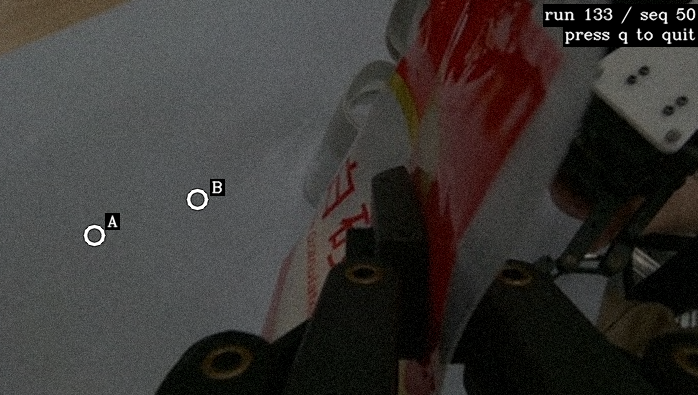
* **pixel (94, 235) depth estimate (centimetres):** 28.7
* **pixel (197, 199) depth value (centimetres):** 32.3
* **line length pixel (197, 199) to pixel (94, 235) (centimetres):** 6.9
